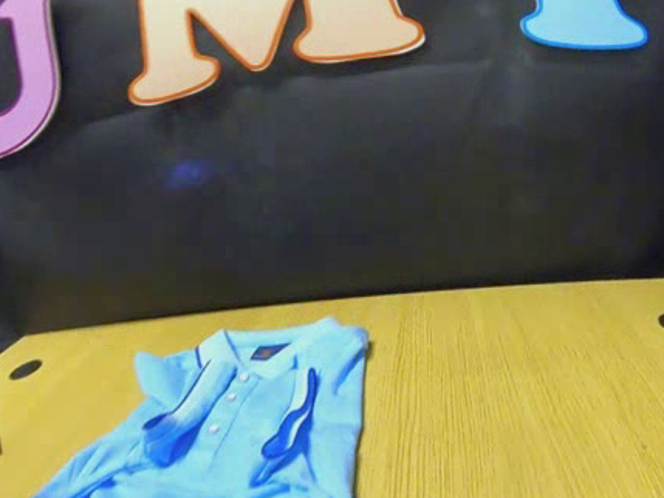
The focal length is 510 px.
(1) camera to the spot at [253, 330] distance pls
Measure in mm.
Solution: Around 594mm
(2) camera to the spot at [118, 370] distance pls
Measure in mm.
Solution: Around 549mm
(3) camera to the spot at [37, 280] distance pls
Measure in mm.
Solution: Around 654mm
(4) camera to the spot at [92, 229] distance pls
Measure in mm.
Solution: Around 635mm
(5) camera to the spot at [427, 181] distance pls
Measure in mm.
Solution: Around 588mm
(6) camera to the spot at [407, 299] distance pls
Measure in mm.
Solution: Around 615mm
